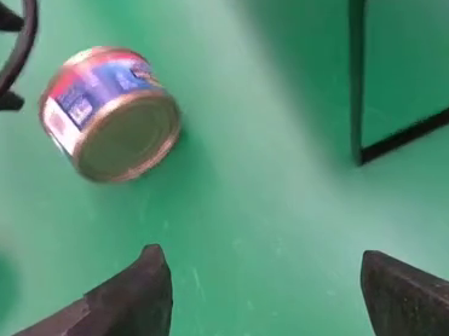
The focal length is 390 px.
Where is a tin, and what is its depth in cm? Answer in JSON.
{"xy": [108, 106], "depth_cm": 23.1}
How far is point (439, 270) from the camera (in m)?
0.22
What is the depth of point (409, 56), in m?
0.27
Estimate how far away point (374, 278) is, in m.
0.10
